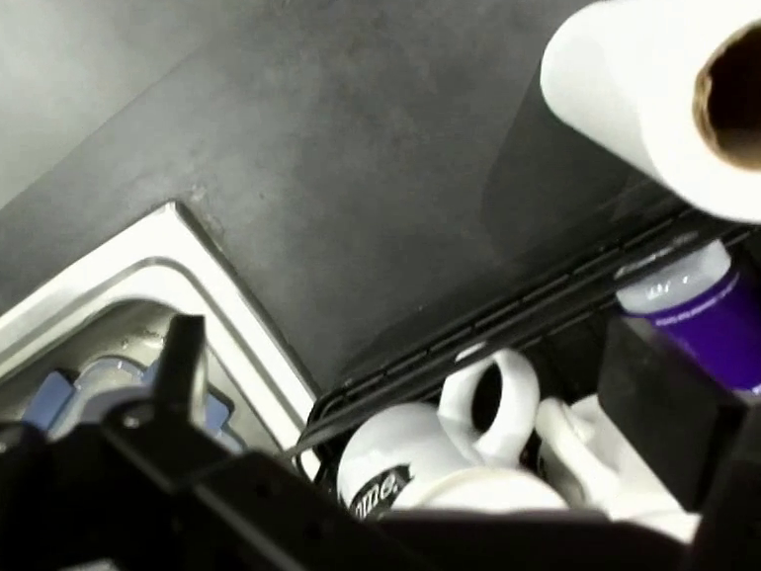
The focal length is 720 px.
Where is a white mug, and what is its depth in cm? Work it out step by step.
Location: (419, 461)
Opposite edges: (338, 472), (532, 429)
Apparent size = sqrt((532 - 338)**2 + (472 - 429)**2) = 199 px
True size ~ 10.6 cm
Depth = focal length * true size / apparent size = 720 * 10.6 / 199 = 38.4 cm
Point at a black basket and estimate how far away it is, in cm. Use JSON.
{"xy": [547, 320], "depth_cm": 36.3}
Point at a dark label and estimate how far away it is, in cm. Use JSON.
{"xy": [380, 491], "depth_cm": 36.1}
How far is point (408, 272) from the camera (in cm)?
43.2
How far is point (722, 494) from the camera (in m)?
0.091
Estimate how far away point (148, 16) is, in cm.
132.5
